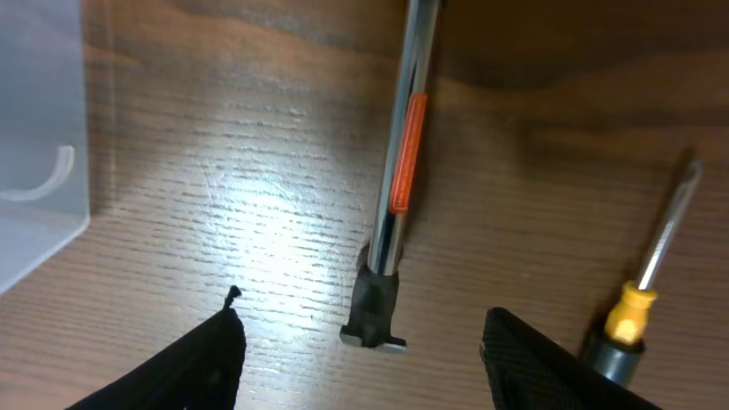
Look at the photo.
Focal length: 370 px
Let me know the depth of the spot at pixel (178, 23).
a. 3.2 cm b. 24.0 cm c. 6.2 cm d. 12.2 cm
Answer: d
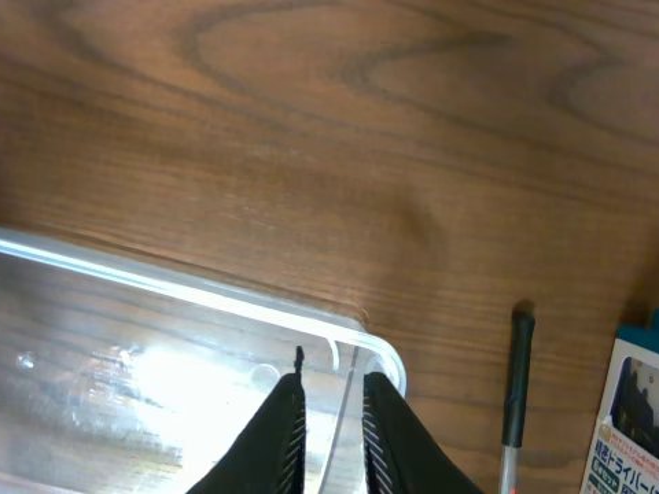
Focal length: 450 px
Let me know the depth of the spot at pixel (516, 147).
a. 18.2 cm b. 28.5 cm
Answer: b
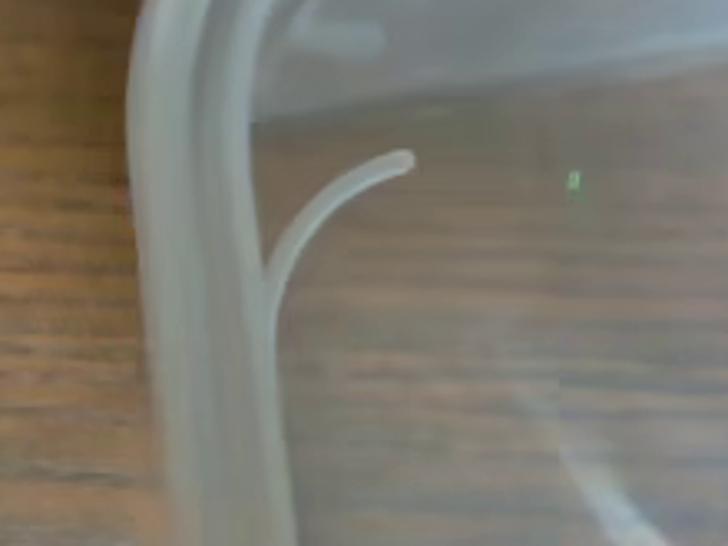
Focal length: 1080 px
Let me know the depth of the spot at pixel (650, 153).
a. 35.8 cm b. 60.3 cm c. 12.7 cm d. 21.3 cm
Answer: d
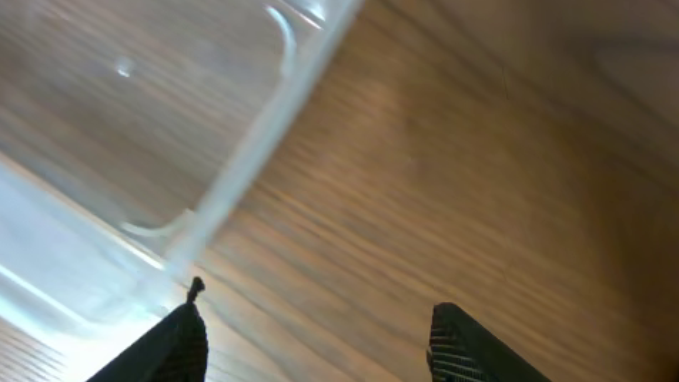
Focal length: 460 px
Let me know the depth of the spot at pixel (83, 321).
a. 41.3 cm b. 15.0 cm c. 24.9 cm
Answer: c
